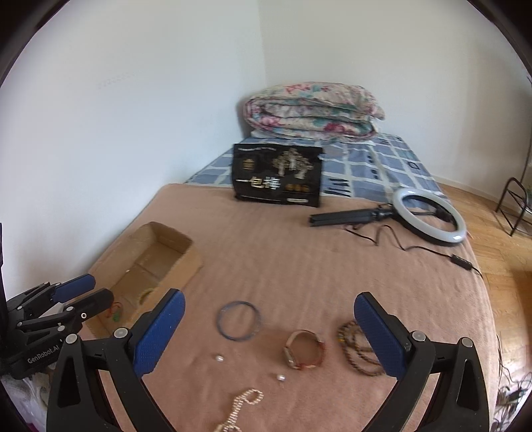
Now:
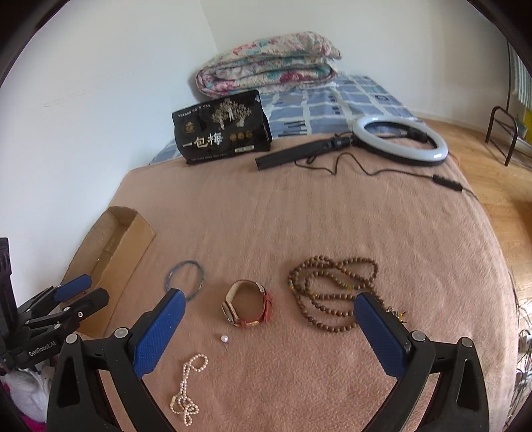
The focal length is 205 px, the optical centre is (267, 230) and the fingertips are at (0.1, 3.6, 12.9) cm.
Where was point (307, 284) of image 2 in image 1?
[354, 339]
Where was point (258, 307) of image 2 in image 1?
[313, 353]
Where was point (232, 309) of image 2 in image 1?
[292, 354]
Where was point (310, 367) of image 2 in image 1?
[349, 401]
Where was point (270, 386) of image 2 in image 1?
[316, 416]
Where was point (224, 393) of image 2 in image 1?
[274, 423]
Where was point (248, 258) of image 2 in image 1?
[304, 310]
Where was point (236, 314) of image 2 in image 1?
[296, 359]
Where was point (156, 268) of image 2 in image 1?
[204, 300]
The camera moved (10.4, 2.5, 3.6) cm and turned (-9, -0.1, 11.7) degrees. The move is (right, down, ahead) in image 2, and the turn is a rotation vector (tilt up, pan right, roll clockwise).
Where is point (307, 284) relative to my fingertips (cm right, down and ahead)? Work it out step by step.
In image 1: (354, 339)
Lens distortion: too large to triangulate
Depth by eye ~ 23.0 cm
Right of the camera ~ 4.6 cm
Down from the camera ~ 6.3 cm
Offset = (right, down, depth) - fingertips = (4.6, 6.3, 23.0) - (0.1, 3.6, 12.9) = (4.5, 2.7, 10.1) cm
Would the fingertips close on that exact spot? no
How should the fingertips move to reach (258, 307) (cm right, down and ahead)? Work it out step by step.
In image 1: (313, 353)
Lens distortion: too large to triangulate
Depth by eye ~ 23.2 cm
Right of the camera ~ -1.1 cm
Down from the camera ~ 9.1 cm
Offset = (right, down, depth) - fingertips = (-1.1, 9.1, 23.2) - (0.1, 3.6, 12.9) = (-1.2, 5.5, 10.3) cm
Would the fingertips close on that exact spot? no
